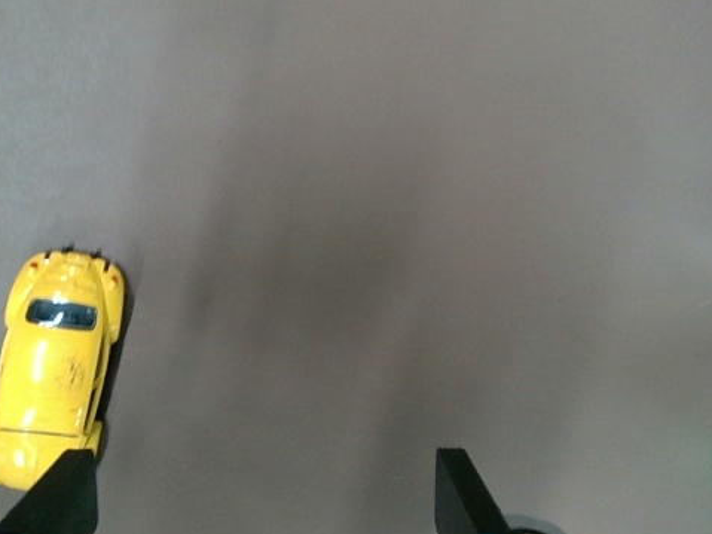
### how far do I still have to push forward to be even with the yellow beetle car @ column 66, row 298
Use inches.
3

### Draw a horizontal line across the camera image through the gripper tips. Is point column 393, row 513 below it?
yes

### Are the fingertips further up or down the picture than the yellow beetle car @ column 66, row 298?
down

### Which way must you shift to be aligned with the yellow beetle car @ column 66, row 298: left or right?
left

